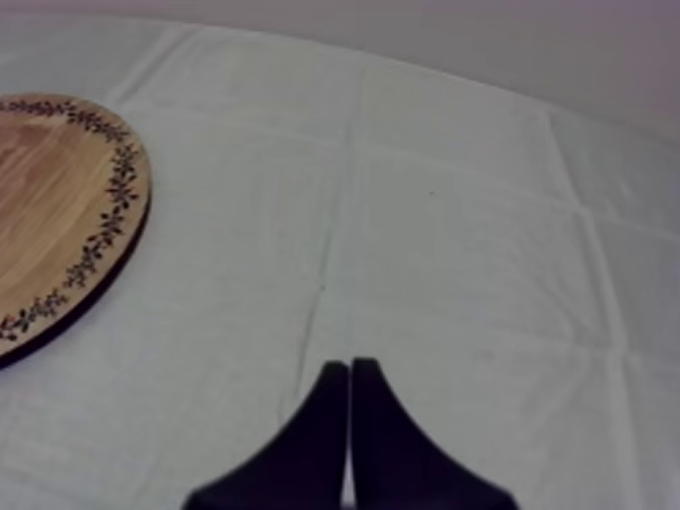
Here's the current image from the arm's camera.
Check whether the distance from the camera to the spot at pixel 671,299 is below 20 cm.
a: Yes b: No
b
Distance from camera to the spot at pixel 557,377 minus distance to the spot at pixel 353,432: what is it?
a: 23.8 cm b: 15.9 cm c: 10.7 cm
a
Estimate the distance from the camera to the spot at pixel 201,65.
a: 186.8 cm b: 51.8 cm c: 98.4 cm d: 27.3 cm
b
How much distance separates the camera from the spot at pixel 451,356?
a: 17.4 cm b: 9.3 cm c: 32.5 cm
c
